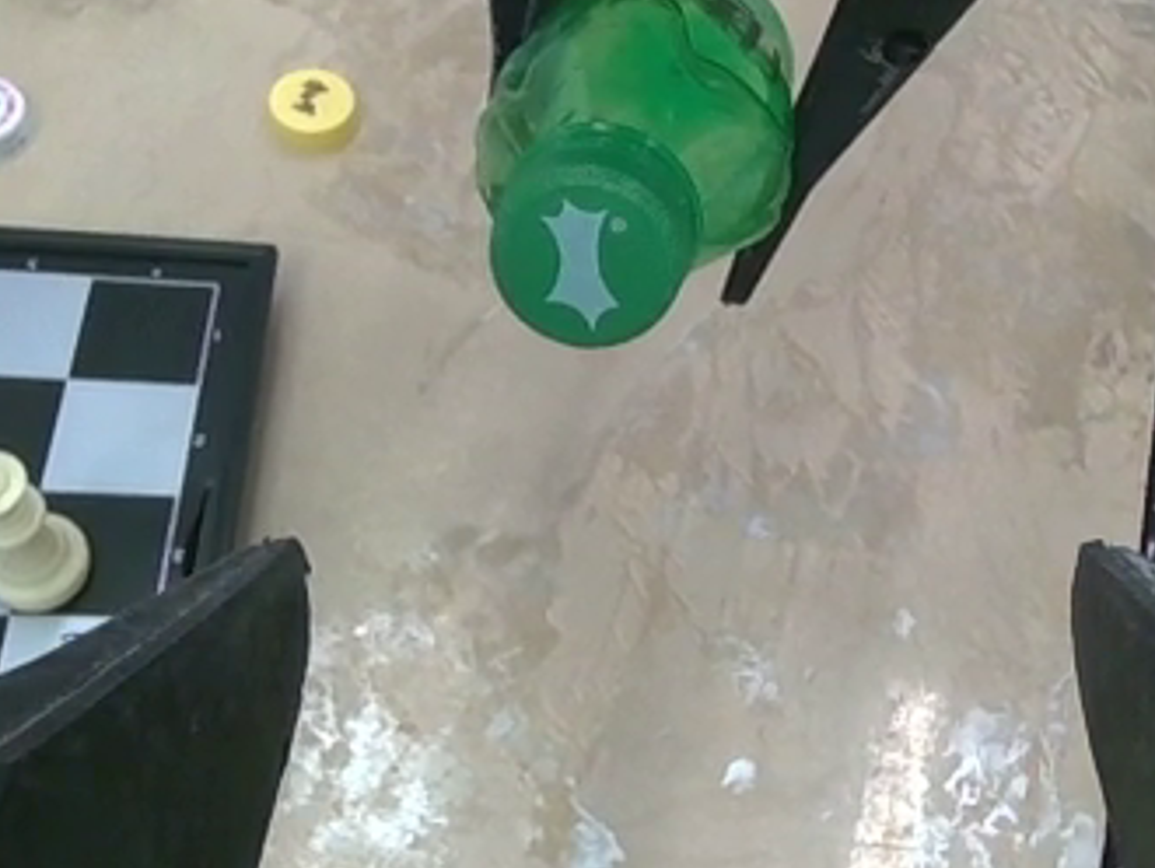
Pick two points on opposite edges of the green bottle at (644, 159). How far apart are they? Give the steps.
Physical size ≈ 5.3 cm
Opposite edges: (540, 31), (721, 254)
Size in pixels = √((721 - 540)² + (254 - 31)²) = 287 px
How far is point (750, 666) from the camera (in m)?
0.401
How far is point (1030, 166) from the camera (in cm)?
53.3
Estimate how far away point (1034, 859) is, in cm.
38.7
